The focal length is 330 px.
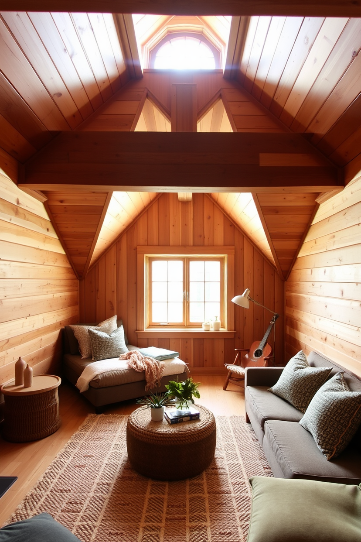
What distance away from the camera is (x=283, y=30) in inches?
93.4

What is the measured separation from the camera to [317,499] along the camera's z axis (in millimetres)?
1381

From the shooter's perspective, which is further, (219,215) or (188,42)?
(219,215)

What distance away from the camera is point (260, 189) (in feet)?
9.84

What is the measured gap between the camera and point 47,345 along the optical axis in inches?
153

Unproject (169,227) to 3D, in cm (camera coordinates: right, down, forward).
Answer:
(-16, -64, 499)

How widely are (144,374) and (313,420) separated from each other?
6.85ft

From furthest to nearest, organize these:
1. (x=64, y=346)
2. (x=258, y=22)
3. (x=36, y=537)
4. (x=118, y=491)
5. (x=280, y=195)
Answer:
(x=64, y=346)
(x=280, y=195)
(x=258, y=22)
(x=118, y=491)
(x=36, y=537)

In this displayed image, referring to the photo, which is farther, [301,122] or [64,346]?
[64,346]

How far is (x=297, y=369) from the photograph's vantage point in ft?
8.93

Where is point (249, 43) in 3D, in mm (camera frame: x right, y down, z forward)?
(569, -1871, 2840)

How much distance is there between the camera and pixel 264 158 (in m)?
2.98

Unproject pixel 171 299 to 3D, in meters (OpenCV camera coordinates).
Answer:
(-0.14, 0.44, 5.14)

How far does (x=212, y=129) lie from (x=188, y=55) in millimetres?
811

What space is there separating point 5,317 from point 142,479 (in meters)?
1.78

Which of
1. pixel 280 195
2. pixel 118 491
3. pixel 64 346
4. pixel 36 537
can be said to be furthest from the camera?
pixel 64 346

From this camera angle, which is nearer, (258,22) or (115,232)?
(258,22)

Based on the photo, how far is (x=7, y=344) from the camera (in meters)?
2.96

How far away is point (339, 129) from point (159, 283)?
3.26 meters

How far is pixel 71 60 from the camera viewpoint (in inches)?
101

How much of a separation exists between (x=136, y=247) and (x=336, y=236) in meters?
2.85

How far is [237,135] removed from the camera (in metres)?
3.01

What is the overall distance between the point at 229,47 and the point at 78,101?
4.60 feet
